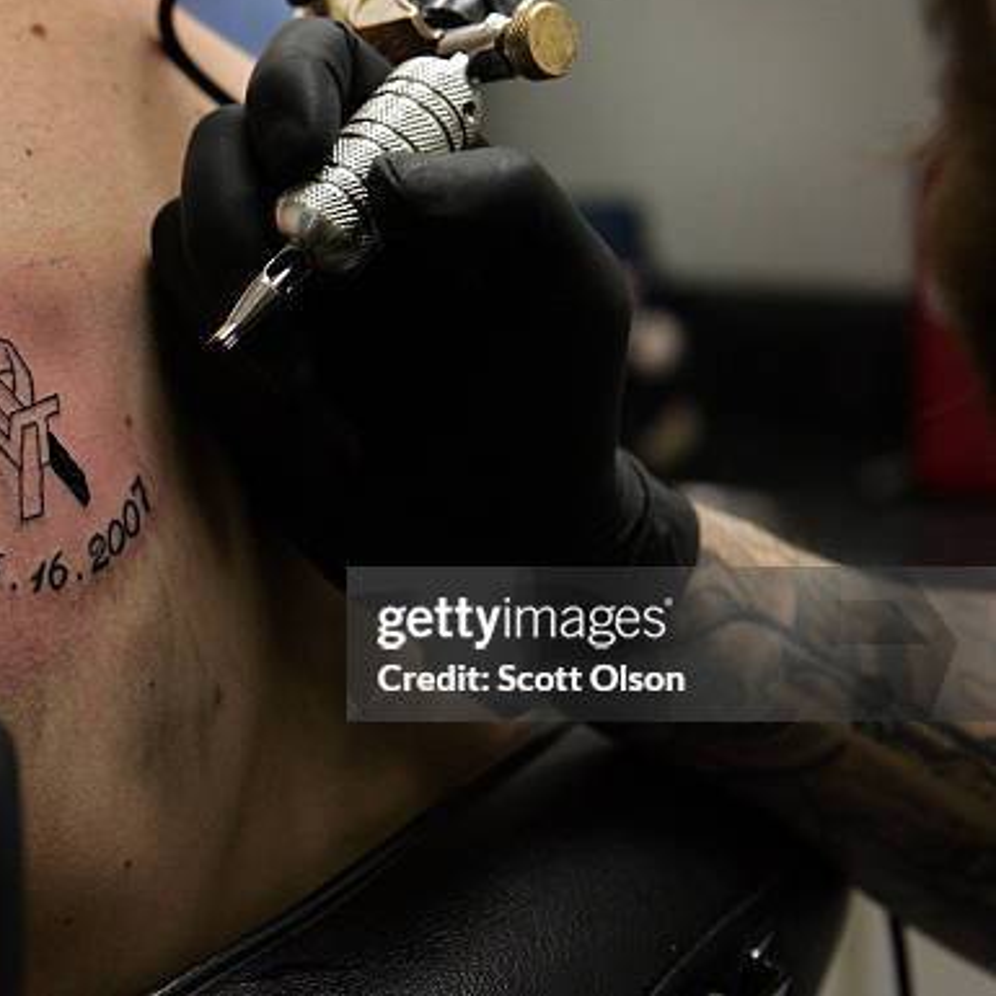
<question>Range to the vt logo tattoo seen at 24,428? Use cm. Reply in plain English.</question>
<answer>The vt logo tattoo seen at 24,428 has a depth from the camera of 53.4 centimetres.</answer>
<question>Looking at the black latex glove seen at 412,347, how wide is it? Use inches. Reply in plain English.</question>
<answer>Edge to edge, the black latex glove seen at 412,347 spans 4.1 inches.</answer>
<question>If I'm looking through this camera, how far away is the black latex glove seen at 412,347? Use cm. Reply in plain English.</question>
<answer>Relative to the camera, the black latex glove seen at 412,347 sits at a depth of 56.2 centimetres.</answer>
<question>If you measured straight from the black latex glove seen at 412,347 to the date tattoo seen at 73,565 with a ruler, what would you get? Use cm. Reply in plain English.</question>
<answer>The black latex glove seen at 412,347 and the date tattoo seen at 73,565 sit about 10.1 centimetres from each other.</answer>
